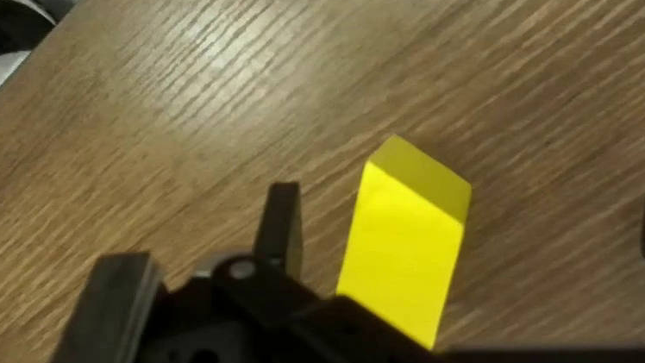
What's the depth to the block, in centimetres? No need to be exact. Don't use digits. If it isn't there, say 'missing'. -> sixteen centimetres
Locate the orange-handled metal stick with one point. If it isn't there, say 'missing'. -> missing
